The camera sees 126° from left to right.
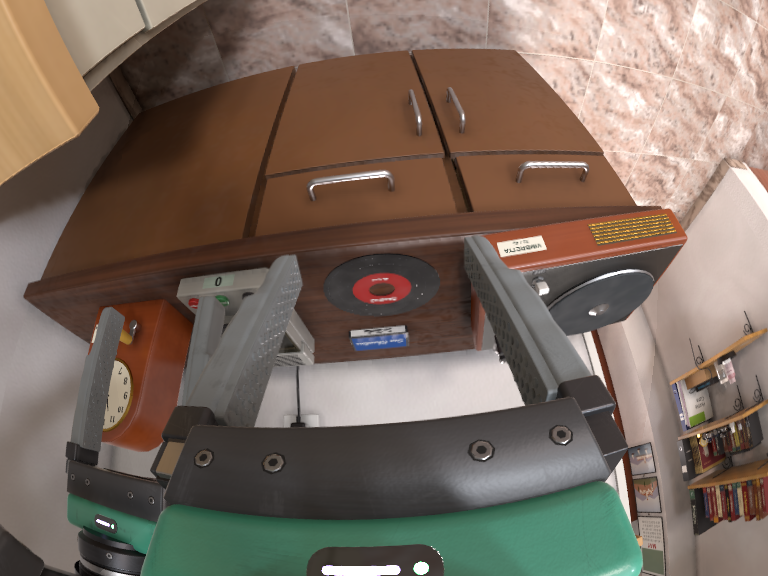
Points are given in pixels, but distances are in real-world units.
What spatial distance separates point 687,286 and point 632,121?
1.249 m

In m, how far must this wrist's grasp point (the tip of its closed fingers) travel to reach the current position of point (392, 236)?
0.268

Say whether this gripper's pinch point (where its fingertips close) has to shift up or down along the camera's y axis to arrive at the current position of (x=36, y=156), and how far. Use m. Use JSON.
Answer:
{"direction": "up", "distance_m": 0.091}

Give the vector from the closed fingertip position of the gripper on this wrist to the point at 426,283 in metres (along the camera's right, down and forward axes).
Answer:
(0.064, 0.007, 0.346)

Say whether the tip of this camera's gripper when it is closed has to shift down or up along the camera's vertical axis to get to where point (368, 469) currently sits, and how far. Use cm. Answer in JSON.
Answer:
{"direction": "down", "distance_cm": 4.4}

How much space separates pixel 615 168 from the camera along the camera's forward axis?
1291 mm

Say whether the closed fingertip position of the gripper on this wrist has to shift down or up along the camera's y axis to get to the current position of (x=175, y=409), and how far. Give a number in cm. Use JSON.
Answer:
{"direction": "down", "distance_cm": 4.5}

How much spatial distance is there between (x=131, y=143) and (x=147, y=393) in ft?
2.386

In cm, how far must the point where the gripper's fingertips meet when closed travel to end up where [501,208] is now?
36.4

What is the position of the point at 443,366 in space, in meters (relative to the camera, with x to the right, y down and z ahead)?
(0.136, 0.180, 0.777)

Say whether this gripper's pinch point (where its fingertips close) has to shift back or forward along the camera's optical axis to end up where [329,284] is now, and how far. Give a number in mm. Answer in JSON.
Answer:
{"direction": "forward", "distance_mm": 331}

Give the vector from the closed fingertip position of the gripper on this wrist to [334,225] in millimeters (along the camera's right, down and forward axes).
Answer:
(-68, -74, 312)

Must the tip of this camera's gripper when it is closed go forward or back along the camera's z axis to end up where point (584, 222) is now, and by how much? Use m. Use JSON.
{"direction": "forward", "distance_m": 0.231}

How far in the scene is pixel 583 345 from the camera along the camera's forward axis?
76.4 cm

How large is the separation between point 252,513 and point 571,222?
462mm

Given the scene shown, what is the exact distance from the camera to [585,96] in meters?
0.998

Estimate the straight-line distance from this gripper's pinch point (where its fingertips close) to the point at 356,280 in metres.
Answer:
0.329

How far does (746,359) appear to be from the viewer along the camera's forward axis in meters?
1.105

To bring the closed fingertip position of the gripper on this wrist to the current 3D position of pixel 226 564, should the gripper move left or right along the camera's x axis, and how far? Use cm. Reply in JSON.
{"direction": "left", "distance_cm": 2.2}

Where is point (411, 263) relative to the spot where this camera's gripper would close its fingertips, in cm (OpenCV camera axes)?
(3.9, -2.0, 30.0)
